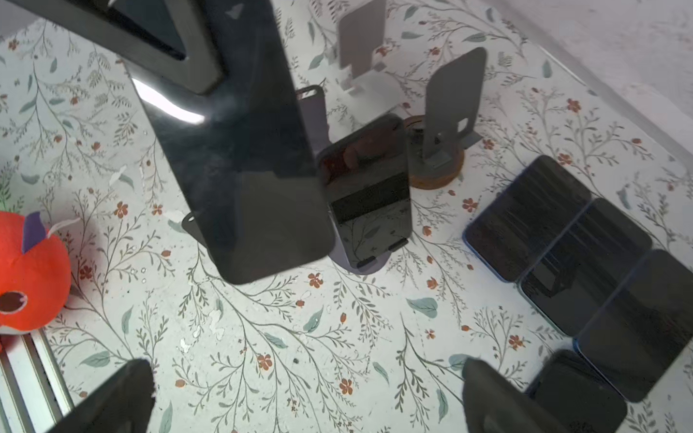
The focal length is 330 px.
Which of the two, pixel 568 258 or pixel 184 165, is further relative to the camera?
pixel 568 258

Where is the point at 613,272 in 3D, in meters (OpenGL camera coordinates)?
(0.282, -0.054, -0.391)

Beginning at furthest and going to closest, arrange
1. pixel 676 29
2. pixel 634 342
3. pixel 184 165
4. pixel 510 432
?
pixel 676 29
pixel 634 342
pixel 184 165
pixel 510 432

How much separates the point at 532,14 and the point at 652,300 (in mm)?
381

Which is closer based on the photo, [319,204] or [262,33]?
[262,33]

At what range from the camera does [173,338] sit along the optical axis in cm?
34.7

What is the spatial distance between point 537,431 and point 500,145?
0.41 meters

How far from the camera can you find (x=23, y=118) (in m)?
0.39

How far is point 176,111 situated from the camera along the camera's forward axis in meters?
0.14

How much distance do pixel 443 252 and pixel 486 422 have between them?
1.014 feet

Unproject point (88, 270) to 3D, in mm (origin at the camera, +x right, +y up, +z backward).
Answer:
(-306, -60, -355)

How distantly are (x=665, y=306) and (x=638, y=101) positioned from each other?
25.2cm

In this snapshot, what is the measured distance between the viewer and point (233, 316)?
35.7 centimetres

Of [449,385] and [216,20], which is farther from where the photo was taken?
[449,385]

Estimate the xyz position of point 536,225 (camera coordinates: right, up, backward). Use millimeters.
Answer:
(211, -8, -398)

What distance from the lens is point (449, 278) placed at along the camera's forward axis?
385 millimetres

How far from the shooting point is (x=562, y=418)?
355 mm

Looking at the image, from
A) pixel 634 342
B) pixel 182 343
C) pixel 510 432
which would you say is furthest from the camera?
pixel 634 342

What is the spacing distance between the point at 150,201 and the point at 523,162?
0.47 meters

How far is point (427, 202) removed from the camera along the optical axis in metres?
0.40

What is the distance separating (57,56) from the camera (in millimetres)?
420

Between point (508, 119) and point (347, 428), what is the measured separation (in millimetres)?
390

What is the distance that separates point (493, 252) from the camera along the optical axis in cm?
38.8
